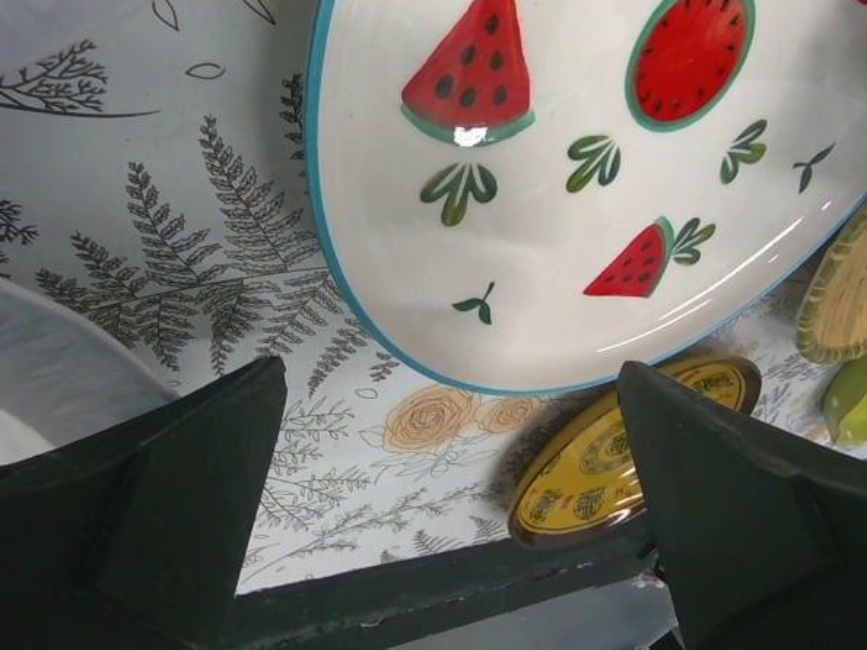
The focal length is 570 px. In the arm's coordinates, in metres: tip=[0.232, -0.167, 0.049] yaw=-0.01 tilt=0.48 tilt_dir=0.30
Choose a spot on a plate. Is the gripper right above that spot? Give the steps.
Plate: at (575, 159)
Going straight down, the gripper lands at: (424, 333)
Gap right in the picture ≈ 0.050 m
Gap up in the picture ≈ 0.038 m
Picture right, in the arm's axes = (cos(yaw), sin(yaw)) = (cos(-0.01), sin(-0.01)) = (1.000, -0.010)
Picture up, in the arm's axes = (-sin(yaw), cos(yaw)) = (0.010, 1.000)
Move = gap right · picture right + gap up · picture up = 0.050 · (1.000, -0.010) + 0.038 · (0.010, 1.000) = (0.050, 0.037) m
Target = tip + move = (0.232, -0.167) + (0.050, 0.037) = (0.282, -0.130) m
Length of the move = √(0.050² + 0.037²) = 0.062 m
Lined up (within 0.02 m)? 0.062 ≥ 0.02, so no
